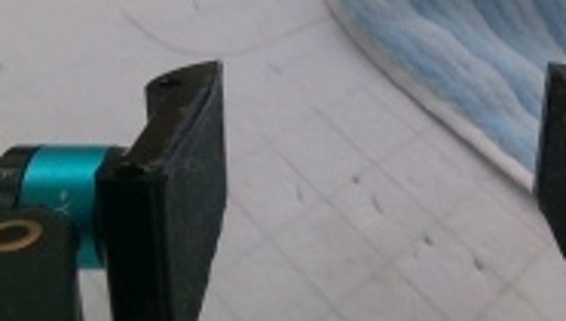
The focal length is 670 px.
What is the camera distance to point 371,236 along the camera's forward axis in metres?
0.175

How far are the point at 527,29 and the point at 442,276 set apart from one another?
11.1cm

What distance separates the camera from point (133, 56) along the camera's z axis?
0.206m

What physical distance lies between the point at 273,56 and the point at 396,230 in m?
0.072

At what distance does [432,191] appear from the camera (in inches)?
7.35

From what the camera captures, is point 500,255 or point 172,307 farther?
point 500,255

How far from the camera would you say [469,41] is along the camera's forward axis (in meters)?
0.228

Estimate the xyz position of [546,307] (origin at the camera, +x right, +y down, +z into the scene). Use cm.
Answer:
(6.6, 3.7, 16.8)

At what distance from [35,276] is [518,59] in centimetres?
19.9

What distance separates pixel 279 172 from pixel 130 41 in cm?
6.8

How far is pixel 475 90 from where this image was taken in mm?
215

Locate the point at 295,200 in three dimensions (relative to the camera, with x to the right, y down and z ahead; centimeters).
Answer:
(0.4, 1.0, 17.9)

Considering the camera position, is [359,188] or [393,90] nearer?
[359,188]

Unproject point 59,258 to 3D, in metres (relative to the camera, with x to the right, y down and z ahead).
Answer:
(-0.021, 0.009, 0.066)

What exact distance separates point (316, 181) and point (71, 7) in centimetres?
10.2

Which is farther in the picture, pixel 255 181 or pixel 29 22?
pixel 29 22

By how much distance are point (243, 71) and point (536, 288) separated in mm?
105

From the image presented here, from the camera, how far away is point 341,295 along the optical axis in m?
0.163

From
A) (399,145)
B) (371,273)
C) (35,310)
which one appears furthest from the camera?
(399,145)

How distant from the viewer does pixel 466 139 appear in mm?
201

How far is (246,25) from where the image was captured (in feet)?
0.728

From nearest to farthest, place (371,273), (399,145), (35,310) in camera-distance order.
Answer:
(35,310) → (371,273) → (399,145)

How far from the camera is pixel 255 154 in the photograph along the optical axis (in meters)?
0.188
